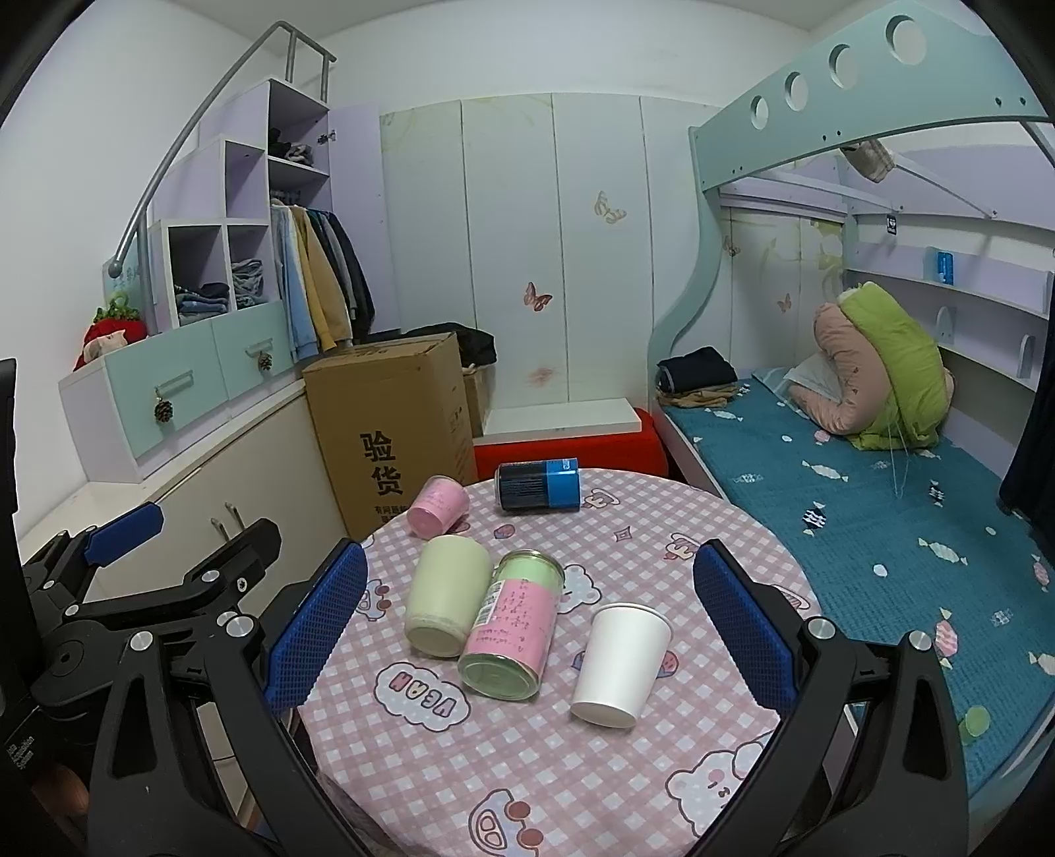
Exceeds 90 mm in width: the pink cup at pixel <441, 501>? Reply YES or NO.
NO
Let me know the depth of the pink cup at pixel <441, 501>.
513 mm
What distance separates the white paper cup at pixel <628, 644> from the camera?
270 mm
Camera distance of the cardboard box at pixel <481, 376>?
1698 mm
